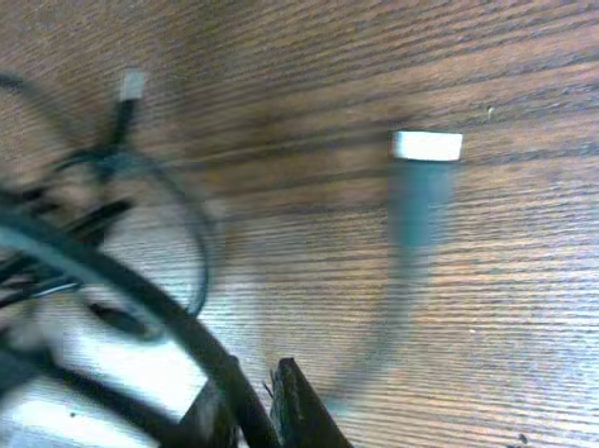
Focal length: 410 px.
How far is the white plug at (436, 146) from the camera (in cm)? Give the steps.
Real size: about 1.7 cm
Edge pixels: (393, 146), (461, 146)
Size in the image = 461 - 393 = 68 px
Depth = focal length * real size / size in the image = 410 * 1.7 / 68 = 10.2 cm
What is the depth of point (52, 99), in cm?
16.9
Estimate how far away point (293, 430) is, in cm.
6.1
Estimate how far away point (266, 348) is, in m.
0.149
